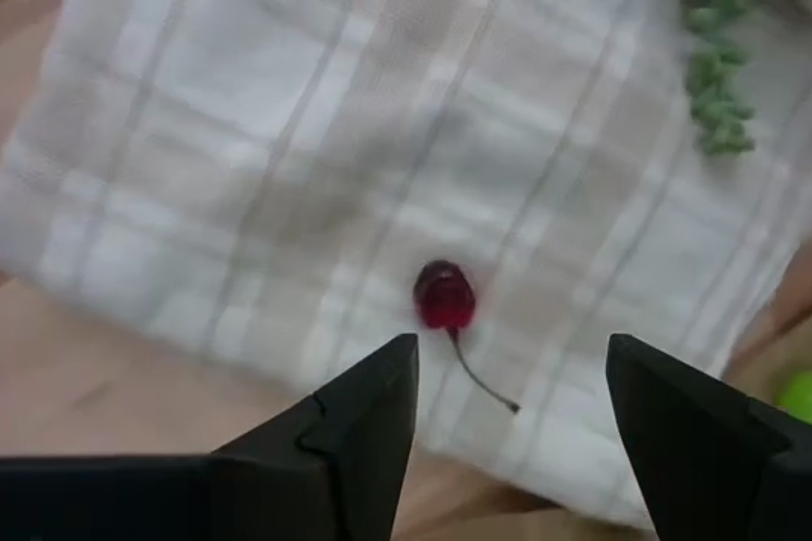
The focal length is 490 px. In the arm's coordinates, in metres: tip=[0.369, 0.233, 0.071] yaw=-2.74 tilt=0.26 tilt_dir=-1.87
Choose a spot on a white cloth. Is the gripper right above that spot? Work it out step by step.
White cloth: at (269, 149)
Spot straight below the gripper: (480, 305)
Gap right in the picture ~ -0.063 m
Gap up in the picture ~ 0.051 m
Picture right, in the arm's axes = (cos(yaw), sin(yaw)) = (cos(-2.74), sin(-2.74)) = (-0.920, -0.391)
Picture up, in the arm's axes = (-sin(yaw), cos(yaw)) = (0.391, -0.920)
Move = gap right * picture right + gap up * picture up = -0.063 * (-0.920, -0.391) + 0.051 * (0.391, -0.920) = (0.078, -0.022) m
Goal = tip + move = (0.369, 0.233) + (0.078, -0.022) = (0.447, 0.211) m
Length of the move = sqrt(0.078**2 + (-0.022)**2) = 0.081 m
Lined up (within 0.02 m)? 0.081 >= 0.02, so no
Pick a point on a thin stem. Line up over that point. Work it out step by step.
Thin stem: at (510, 404)
Spot straight below the gripper: (480, 305)
Gap right in the picture ~ 0.012 m
Gap up in the picture ~ -0.036 m
Picture right, in the arm's axes = (cos(yaw), sin(yaw)) = (cos(-2.74), sin(-2.74)) = (-0.920, -0.391)
Picture up, in the arm's axes = (-sin(yaw), cos(yaw)) = (0.391, -0.920)
Move = gap right * picture right + gap up * picture up = 0.012 * (-0.920, -0.391) + (-0.036) * (0.391, -0.920) = (-0.025, 0.028) m
Goal = tip + move = (0.369, 0.233) + (-0.025, 0.028) = (0.344, 0.261) m
Length of the move = sqrt((-0.025)**2 + 0.028**2) = 0.038 m
Already lined up (within 0.02 m)? 0.038 >= 0.02, so no
